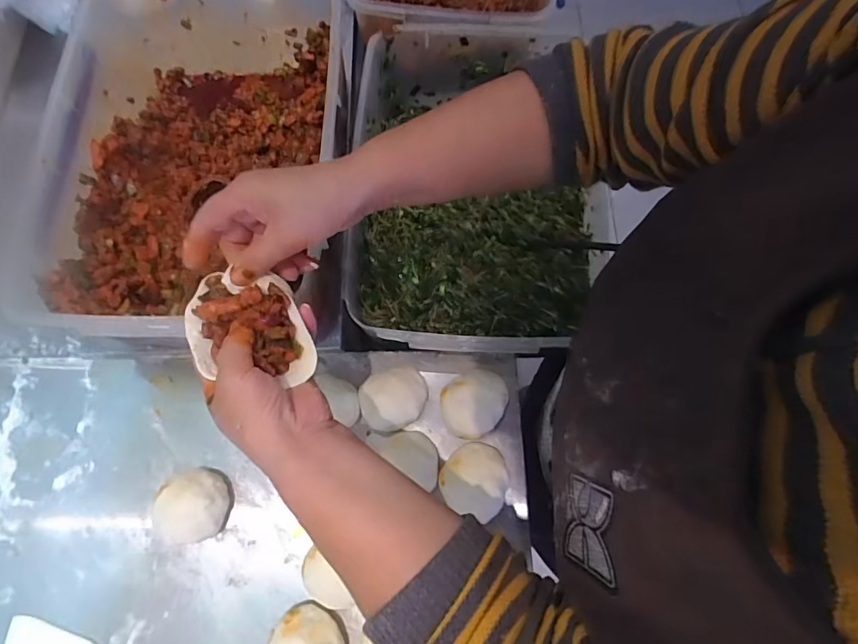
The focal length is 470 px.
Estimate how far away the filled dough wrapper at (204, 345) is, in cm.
34.5
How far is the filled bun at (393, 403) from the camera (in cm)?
52.5
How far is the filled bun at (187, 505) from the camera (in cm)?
49.1
